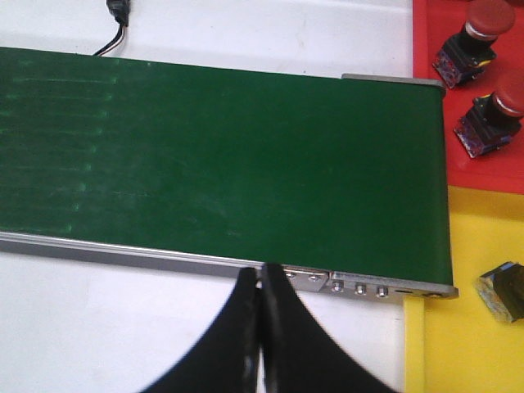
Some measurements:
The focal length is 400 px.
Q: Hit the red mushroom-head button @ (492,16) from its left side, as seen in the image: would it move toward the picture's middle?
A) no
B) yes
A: A) no
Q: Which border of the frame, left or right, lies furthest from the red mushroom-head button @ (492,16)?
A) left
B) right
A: A) left
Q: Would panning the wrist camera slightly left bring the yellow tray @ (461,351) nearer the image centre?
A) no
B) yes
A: A) no
